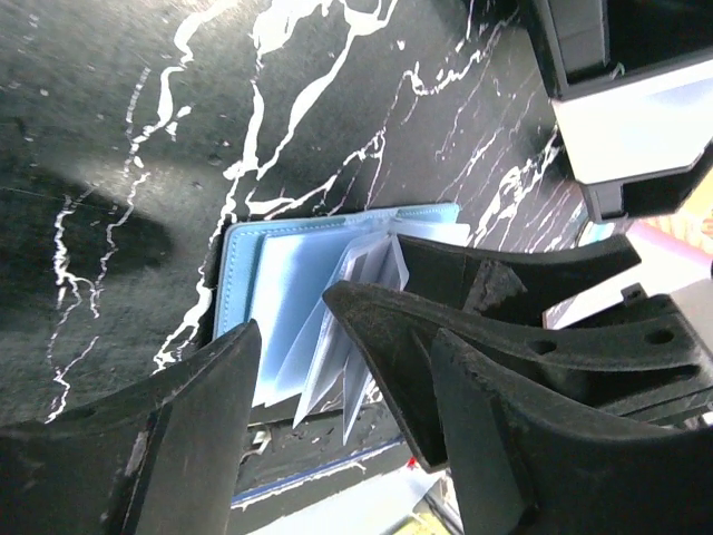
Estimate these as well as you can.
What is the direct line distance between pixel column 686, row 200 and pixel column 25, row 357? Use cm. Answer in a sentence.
In the real scene, pixel column 686, row 200 and pixel column 25, row 357 are separated by 47.1 cm, point to point.
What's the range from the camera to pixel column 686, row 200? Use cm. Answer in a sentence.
From the viewpoint of this photo, pixel column 686, row 200 is 37.5 cm away.
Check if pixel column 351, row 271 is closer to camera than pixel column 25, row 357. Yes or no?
No
